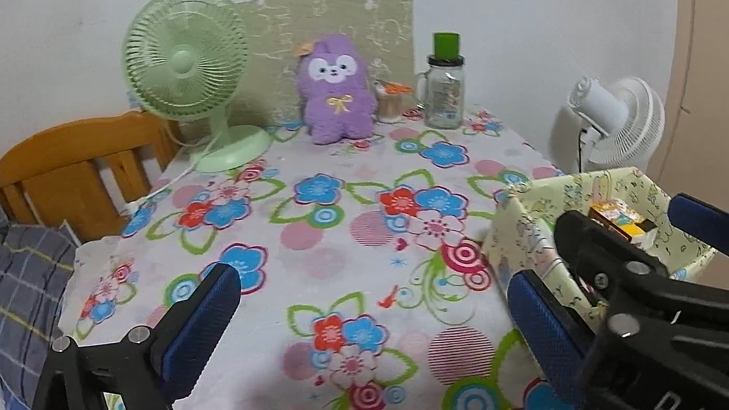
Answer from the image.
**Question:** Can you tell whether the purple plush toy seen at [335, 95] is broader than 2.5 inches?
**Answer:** Yes.

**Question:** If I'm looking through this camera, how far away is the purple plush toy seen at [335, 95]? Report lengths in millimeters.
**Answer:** 585 millimeters.

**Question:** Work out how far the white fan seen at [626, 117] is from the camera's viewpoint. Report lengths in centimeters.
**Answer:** 63.9 centimeters.

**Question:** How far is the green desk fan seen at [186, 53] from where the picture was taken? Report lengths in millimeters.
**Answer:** 395 millimeters.

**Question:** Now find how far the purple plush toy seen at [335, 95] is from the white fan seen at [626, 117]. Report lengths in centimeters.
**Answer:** 73.1 centimeters.

